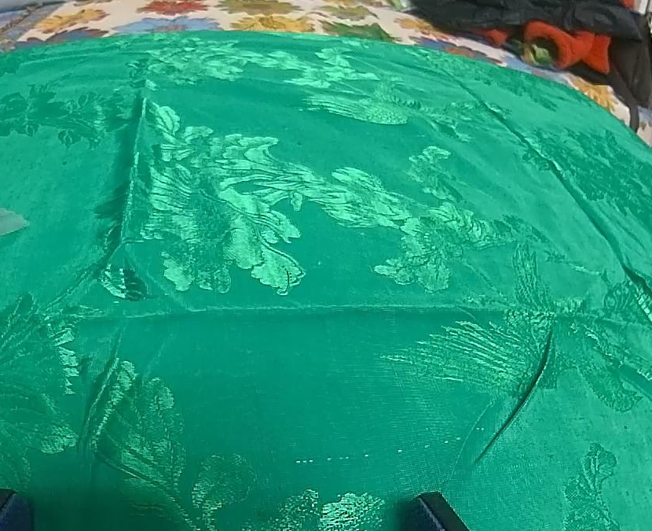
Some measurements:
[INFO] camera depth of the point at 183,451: 11.3 centimeters
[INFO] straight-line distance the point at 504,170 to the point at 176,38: 28.5 centimeters
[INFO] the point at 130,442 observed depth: 11.2 centimeters
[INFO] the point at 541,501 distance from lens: 12.0 centimeters
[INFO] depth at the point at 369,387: 13.9 centimeters
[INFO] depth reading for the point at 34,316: 13.7 centimeters
